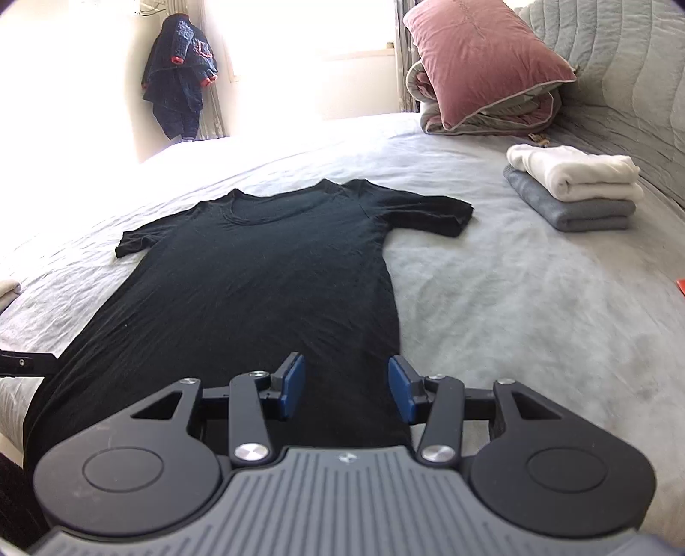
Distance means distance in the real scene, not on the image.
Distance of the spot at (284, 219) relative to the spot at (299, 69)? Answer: 245.3 cm
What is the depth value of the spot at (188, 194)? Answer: 69.1 cm
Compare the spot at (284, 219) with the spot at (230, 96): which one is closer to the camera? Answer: the spot at (284, 219)
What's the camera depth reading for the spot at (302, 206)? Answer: 49.0 cm
